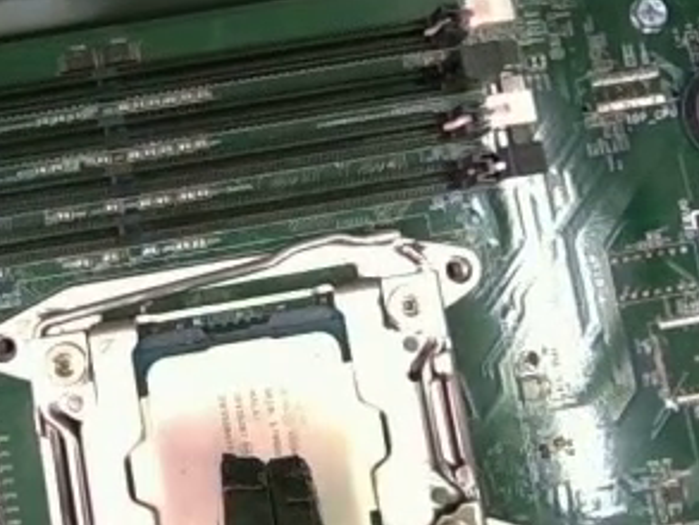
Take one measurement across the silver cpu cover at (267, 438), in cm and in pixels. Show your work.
Real span ≈ 8.2 cm
Edge pixels: (49, 481), (461, 400)
Span in the image = √((461 − 49)² + (481 − 400)²) = 420 px
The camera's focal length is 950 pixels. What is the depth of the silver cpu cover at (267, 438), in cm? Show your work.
Distance = focal length × real span ÷ span in the image = 950 × 8.2 ÷ 420 = 18.5 cm
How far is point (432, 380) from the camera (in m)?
0.19
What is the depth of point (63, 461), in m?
0.18
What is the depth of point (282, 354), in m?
0.18
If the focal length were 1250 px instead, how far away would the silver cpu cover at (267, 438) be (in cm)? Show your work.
Distance = focal length × real span ÷ span in the image = 1250 × 8.2 ÷ 420 = 24.4 cm
